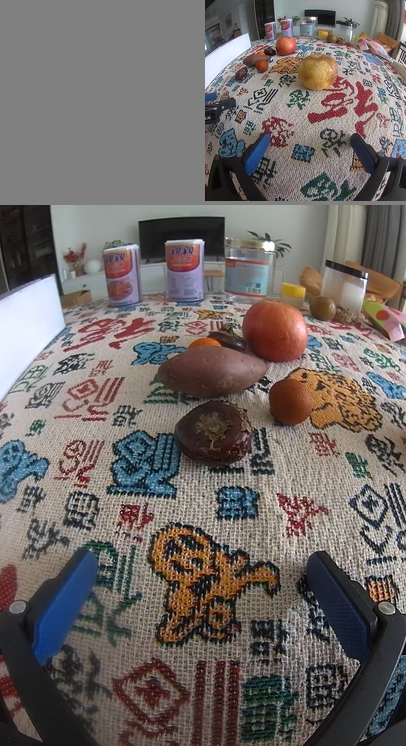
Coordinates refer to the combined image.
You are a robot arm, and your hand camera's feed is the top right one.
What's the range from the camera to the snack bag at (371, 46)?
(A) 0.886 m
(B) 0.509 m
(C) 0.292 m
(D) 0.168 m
C

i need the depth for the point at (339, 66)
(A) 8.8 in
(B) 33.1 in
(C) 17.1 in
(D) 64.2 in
A

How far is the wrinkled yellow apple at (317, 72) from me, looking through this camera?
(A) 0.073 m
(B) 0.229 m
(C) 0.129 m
C

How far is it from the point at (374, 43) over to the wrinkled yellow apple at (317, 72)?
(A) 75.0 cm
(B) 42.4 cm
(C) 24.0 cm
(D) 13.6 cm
B

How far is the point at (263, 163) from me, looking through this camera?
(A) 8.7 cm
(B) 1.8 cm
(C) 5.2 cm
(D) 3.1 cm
A

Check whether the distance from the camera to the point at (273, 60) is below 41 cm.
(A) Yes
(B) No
A

